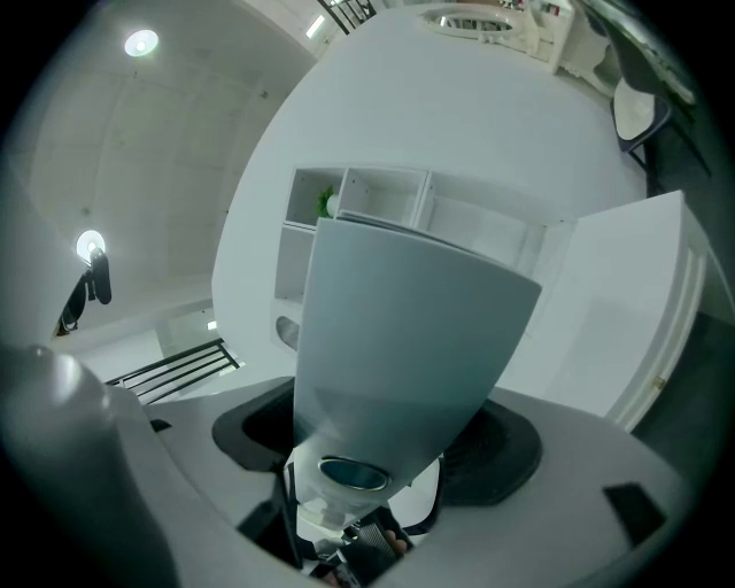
The depth at pixel (270, 182) is 105.6 cm.
Pixel (245, 308) appears at a camera distance of 147.0 cm.
The extra depth of pixel (242, 198) over pixel (264, 162) is 18.3 cm.
